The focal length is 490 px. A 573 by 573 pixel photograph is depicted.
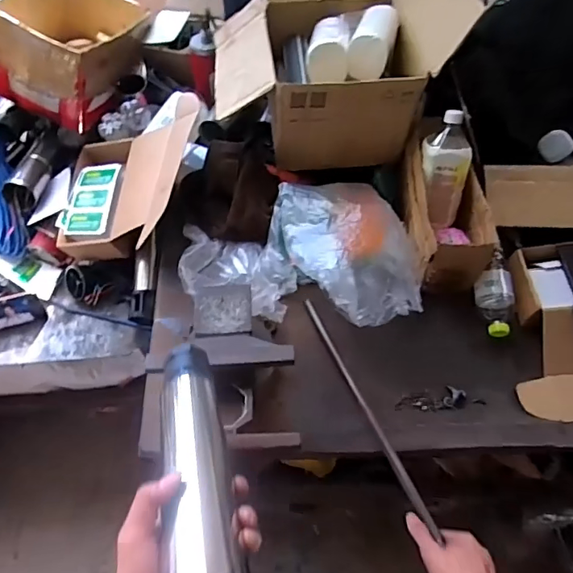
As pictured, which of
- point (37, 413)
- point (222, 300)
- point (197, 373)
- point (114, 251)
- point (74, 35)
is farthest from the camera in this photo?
point (37, 413)

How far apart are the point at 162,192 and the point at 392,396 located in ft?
1.774

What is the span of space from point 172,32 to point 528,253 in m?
0.981

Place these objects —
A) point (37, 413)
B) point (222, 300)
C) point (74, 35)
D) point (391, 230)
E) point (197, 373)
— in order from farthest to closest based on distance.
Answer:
1. point (37, 413)
2. point (74, 35)
3. point (391, 230)
4. point (222, 300)
5. point (197, 373)

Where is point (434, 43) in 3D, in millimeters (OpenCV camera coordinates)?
(261, -430, 874)

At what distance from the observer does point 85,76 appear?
1059 millimetres

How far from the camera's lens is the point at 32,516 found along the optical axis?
4.518 ft

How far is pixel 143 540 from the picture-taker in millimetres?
363

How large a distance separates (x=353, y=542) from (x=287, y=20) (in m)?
1.333

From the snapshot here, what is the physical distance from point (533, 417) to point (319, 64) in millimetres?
733

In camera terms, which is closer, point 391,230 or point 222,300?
point 222,300

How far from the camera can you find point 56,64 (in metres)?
0.968

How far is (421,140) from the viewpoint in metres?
0.940

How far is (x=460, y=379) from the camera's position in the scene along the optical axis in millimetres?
882

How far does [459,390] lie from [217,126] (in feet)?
2.369

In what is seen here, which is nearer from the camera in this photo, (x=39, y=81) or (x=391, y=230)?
(x=391, y=230)

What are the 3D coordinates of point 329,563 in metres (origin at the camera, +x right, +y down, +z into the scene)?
(0.115, 0.760, 1.355)

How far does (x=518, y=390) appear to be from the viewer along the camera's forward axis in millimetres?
856

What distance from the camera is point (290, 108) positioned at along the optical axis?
87.5 centimetres

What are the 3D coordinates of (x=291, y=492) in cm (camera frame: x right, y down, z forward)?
(1.1, 58.7, 139.7)

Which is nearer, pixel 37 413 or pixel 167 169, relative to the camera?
pixel 167 169

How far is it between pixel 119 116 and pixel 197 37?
0.264 metres

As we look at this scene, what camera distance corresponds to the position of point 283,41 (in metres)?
1.031
